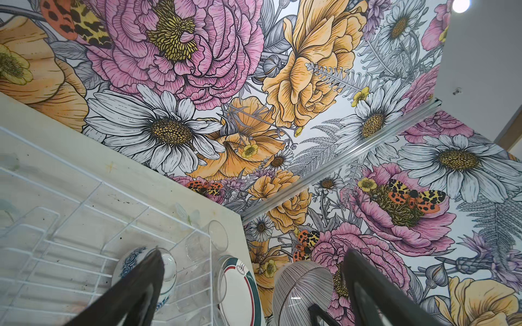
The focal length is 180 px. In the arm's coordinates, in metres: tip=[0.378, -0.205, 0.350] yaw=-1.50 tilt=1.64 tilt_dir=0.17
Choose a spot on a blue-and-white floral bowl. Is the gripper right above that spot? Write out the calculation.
Blue-and-white floral bowl: pixel (136, 255)
Going straight down, the gripper lands: below the picture
Error right in the picture ≈ 0.034 m
Error up in the picture ≈ 0.180 m
Picture right, in the arm's axes = (cos(yaw), sin(yaw)) = (cos(-1.50), sin(-1.50)) = (0.071, -0.997)
Picture up, in the arm's axes = (-sin(yaw), cos(yaw)) = (0.997, 0.071)
Move = error right * picture right + error up * picture up = 0.034 * (0.071, -0.997) + 0.180 * (0.997, 0.071) = (0.182, -0.021) m
Goal = tip + move = (0.378, -0.205) + (0.182, -0.021) = (0.560, -0.226) m
Length of the move = sqrt(0.182^2 + (-0.021)^2) = 0.183 m
Lined up (within 0.02 m)? 0.183 >= 0.02, so no
